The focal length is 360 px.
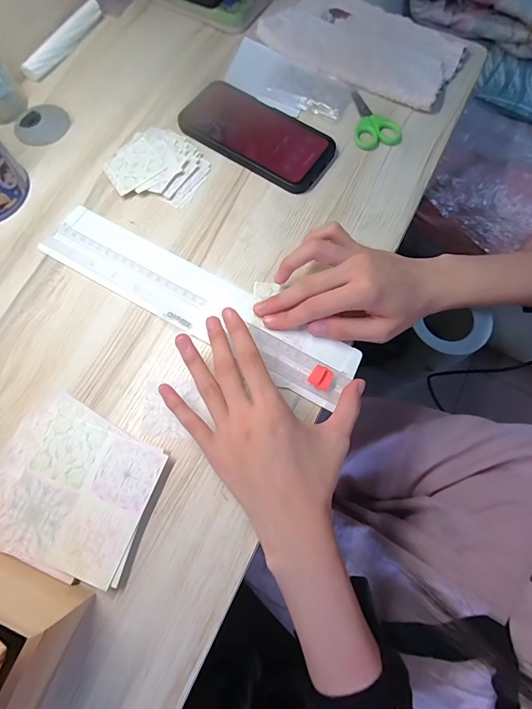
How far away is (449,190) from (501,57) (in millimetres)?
264

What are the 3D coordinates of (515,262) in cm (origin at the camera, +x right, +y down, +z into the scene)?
(21.5, -8.0, 31.2)

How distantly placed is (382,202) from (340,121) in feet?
0.368

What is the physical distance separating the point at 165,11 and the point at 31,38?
0.547ft

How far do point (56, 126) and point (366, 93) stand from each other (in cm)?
35.7

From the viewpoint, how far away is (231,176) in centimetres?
38.8

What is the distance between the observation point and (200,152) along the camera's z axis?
0.388 meters

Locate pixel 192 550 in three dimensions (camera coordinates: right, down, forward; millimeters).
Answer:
(-57, 151, 282)

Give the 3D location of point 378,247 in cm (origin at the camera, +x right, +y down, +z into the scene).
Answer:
(11.3, -10.8, 36.5)

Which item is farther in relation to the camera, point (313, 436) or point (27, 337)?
point (27, 337)

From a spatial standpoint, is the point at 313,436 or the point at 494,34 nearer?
the point at 313,436

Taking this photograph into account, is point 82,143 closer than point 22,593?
No

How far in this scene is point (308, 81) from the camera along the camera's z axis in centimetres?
41.5

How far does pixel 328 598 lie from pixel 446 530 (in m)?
0.217

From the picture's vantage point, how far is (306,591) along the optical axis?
24.5cm

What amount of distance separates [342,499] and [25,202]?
1.710 feet

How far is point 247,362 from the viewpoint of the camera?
0.272 m

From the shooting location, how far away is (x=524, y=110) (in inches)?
27.18

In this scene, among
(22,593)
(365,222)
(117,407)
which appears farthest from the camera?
(365,222)

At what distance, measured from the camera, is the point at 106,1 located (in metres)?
0.449

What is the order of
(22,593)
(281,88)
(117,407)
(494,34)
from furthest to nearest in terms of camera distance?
(494,34), (281,88), (117,407), (22,593)

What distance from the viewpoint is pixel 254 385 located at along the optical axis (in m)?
0.266

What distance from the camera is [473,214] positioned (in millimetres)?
660
